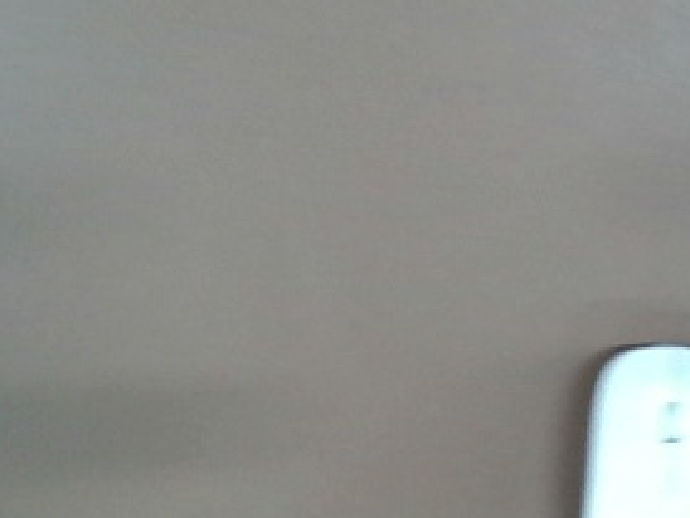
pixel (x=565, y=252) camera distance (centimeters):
37.0
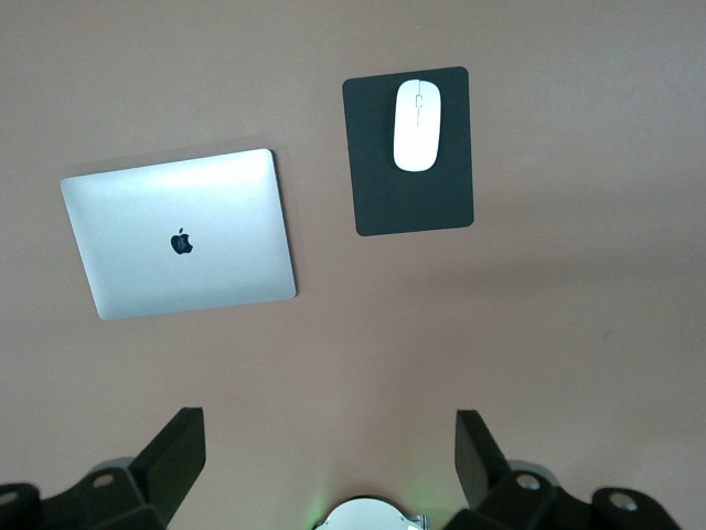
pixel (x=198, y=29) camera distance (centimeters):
54.6
